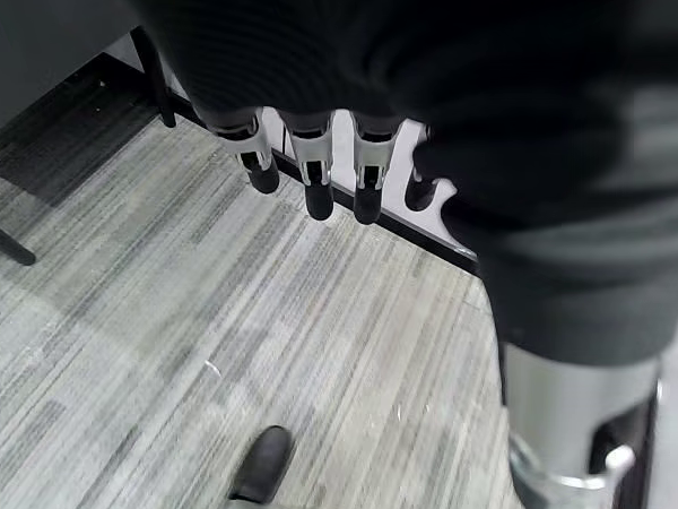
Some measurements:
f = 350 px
- Can you tell how far point (351, 312) is from the camera, in cm?
= 67.8
- Quick one: depth of point (101, 484), in cm?
= 47.8
- Estimate depth: point (227, 209). Use cm.
= 73.0
- Relative to the camera, is point (415, 223) farther off than point (331, 360)? Yes or no?
= Yes
- In terms of distance from the camera, does point (129, 400) exceed point (153, 152)? Yes or no?
= No
